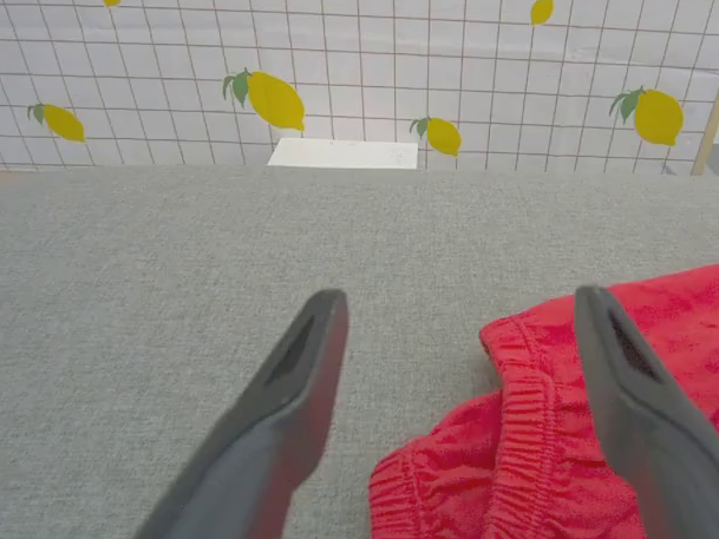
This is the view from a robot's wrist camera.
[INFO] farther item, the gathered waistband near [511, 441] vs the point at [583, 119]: The point at [583, 119]
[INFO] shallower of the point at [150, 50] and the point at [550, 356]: The point at [550, 356]
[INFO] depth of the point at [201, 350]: 267 mm
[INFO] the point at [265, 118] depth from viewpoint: 932 mm
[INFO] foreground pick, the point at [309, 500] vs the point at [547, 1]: The point at [309, 500]
